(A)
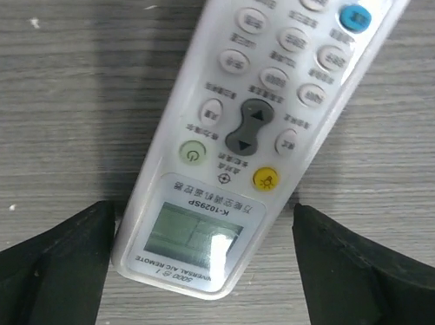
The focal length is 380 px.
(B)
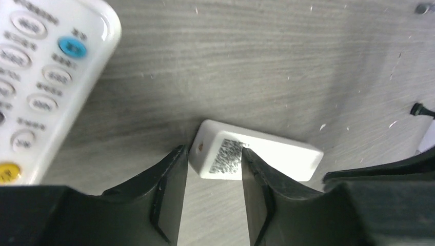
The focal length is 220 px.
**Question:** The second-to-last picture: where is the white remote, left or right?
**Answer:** right

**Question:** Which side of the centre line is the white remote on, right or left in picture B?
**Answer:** left

